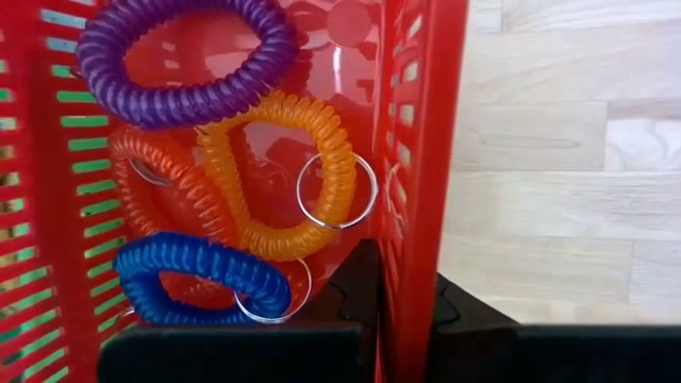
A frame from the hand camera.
Input: Please tell me whether the spot at (143, 280) or the spot at (644, 159) is farther from the camera. Answer in JSON.
Output: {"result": "spot at (644, 159)"}
Input: Say which is nearer to the lens: the spot at (262, 284) or the spot at (521, 318). Answer in JSON.
Output: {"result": "spot at (262, 284)"}
Input: What's the camera's distance to the spot at (517, 223), in centimetres? Answer in JSON.
Output: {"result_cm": 24.5}
Input: What's the z-distance of the spot at (408, 298) from the camera, in centimetres? Answer in JSON.
Output: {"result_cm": 6.2}
